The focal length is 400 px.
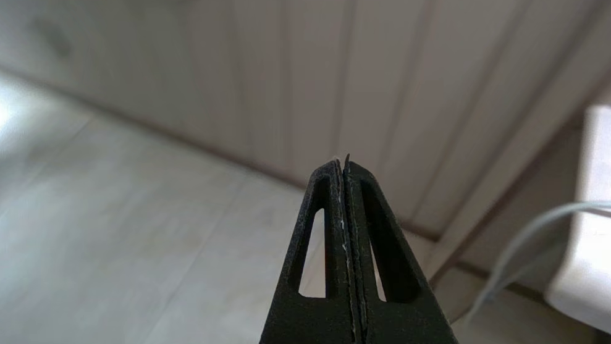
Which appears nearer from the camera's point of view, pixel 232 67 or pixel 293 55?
pixel 293 55

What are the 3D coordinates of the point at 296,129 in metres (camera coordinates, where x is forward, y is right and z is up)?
(1.126, -0.021, 0.114)

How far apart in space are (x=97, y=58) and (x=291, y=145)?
2.158ft

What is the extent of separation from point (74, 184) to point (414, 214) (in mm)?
1107

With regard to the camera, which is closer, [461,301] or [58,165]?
[461,301]

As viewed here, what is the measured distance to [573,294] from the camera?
1.224 feet

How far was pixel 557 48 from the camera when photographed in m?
0.648

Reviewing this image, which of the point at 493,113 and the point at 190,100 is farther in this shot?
the point at 190,100

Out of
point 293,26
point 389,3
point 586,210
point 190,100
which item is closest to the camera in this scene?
point 586,210

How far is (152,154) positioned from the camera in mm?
1426

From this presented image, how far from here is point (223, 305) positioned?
1.124 m

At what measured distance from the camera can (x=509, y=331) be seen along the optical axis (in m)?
1.092

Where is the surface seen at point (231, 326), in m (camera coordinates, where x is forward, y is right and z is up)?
(1.092, -0.195, -0.418)

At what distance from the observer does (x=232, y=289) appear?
1.146 metres

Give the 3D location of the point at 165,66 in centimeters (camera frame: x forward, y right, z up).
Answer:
(115.4, -38.4, 29.1)

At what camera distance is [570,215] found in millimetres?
393

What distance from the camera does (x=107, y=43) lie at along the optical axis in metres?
1.188

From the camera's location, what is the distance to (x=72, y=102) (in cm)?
157.2

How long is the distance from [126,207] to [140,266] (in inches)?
8.67

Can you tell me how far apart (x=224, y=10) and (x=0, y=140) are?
111.9 cm

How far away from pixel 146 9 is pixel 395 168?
726 mm

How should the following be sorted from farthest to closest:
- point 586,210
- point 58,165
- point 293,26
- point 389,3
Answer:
point 58,165, point 293,26, point 389,3, point 586,210

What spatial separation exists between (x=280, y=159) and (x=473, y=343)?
0.754 meters
